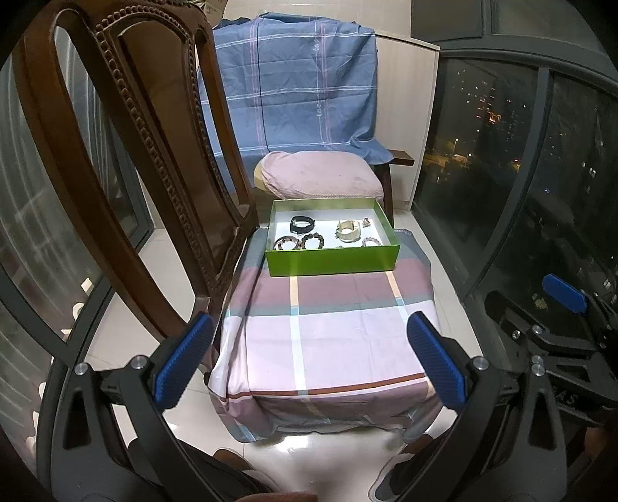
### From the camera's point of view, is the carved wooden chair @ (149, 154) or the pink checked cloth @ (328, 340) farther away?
Farther: the pink checked cloth

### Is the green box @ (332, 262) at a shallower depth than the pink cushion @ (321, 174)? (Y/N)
Y

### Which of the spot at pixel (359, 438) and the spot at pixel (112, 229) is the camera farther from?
The spot at pixel (359, 438) lies farther out.

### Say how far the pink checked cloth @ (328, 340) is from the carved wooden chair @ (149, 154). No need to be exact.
My estimate is 38 cm.

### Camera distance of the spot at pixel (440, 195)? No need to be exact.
Its depth is about 118 cm.

